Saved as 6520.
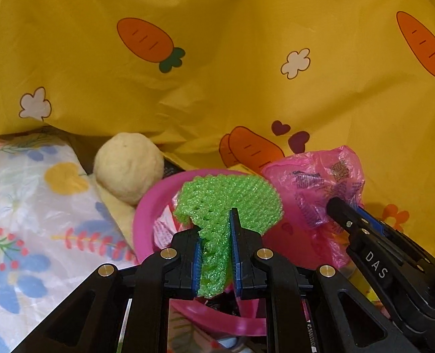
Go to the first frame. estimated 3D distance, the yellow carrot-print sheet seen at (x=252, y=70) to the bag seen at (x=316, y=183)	32 cm
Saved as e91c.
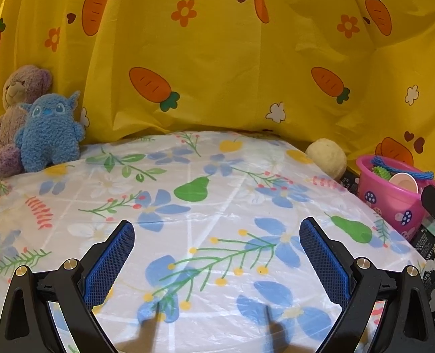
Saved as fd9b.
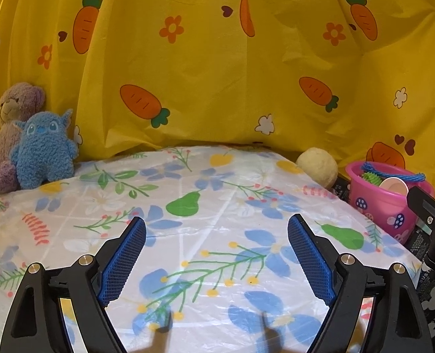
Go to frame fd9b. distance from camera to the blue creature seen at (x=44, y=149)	36 cm
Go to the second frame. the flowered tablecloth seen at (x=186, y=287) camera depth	20 cm
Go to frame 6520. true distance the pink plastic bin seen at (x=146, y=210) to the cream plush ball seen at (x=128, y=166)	16 cm
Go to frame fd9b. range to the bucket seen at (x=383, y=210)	29 cm
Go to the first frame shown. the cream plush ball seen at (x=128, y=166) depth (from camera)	33 cm
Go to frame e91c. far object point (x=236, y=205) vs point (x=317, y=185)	point (x=317, y=185)
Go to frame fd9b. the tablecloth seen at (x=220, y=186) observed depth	44 cm
